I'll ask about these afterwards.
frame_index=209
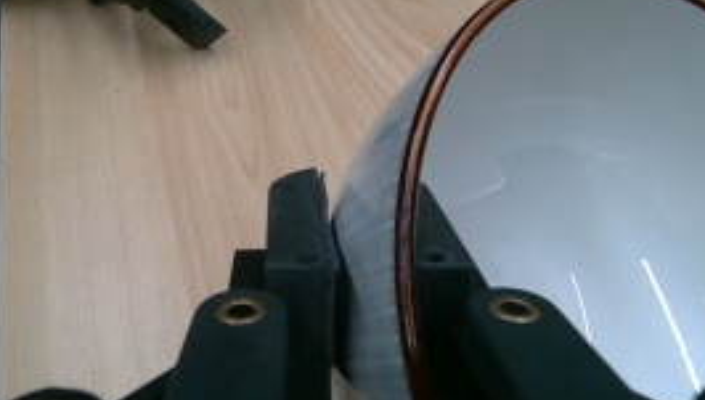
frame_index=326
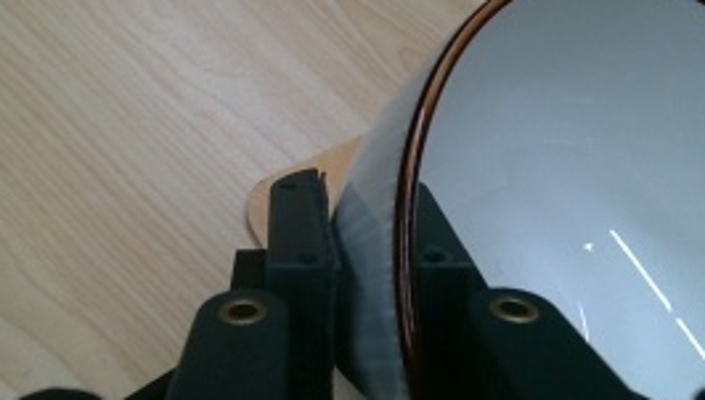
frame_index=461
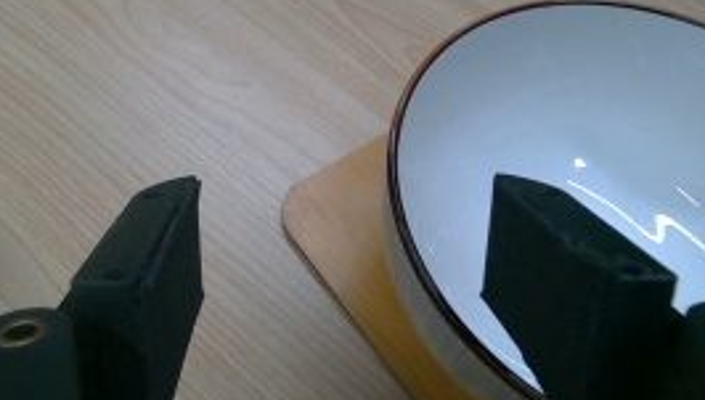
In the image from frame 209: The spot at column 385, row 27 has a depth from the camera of 13.5 inches.
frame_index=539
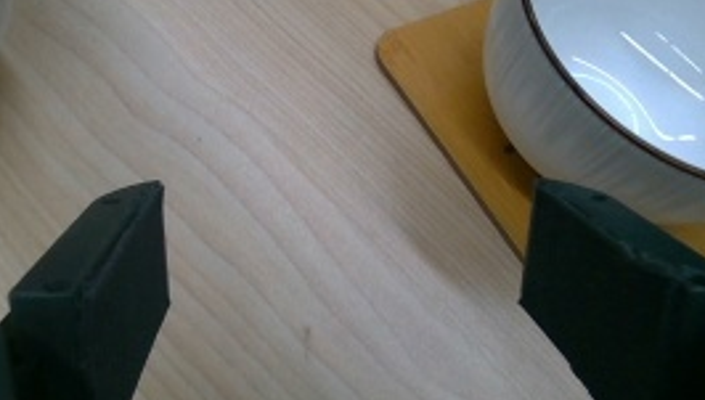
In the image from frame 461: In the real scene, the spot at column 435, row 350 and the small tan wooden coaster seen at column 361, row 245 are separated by 2.7 inches, point to point.
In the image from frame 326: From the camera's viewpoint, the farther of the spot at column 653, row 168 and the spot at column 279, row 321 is the spot at column 653, row 168.
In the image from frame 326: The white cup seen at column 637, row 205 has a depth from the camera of 6.0 inches.
